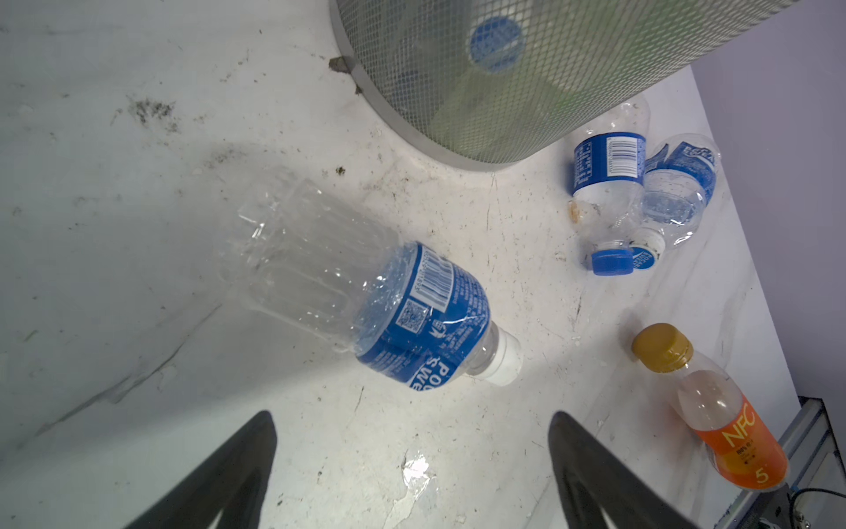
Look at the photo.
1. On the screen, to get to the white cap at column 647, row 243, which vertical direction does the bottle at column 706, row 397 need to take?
up
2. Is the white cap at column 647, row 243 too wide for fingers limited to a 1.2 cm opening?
yes
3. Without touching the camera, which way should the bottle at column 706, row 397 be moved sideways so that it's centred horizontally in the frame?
left
